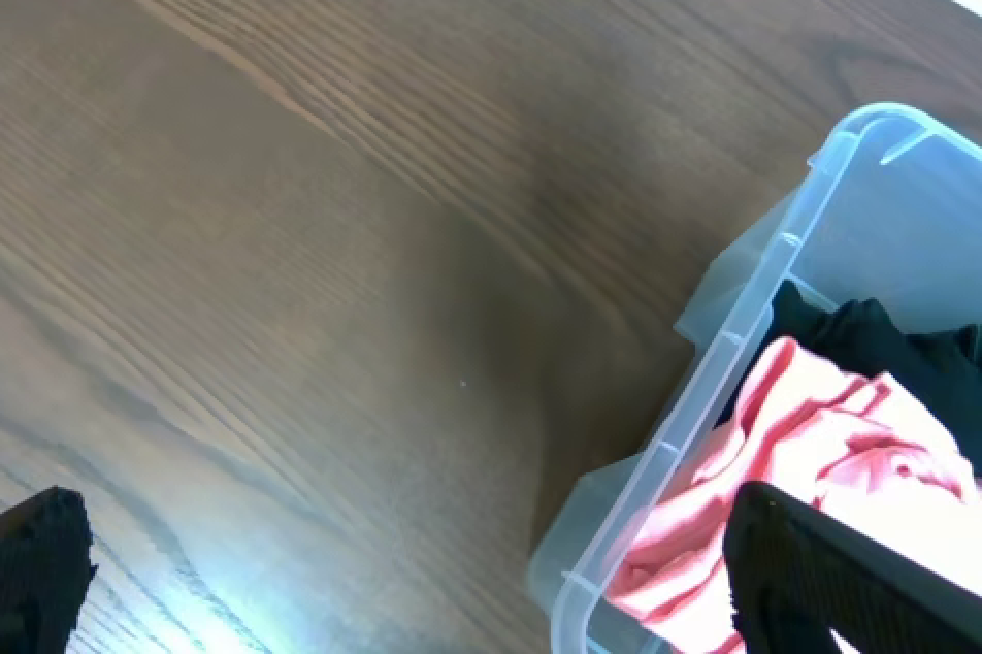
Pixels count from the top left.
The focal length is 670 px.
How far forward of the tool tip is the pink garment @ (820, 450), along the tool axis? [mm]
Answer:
126 mm
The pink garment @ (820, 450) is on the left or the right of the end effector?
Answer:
right
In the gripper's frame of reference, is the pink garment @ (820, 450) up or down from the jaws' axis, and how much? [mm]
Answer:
94 mm down
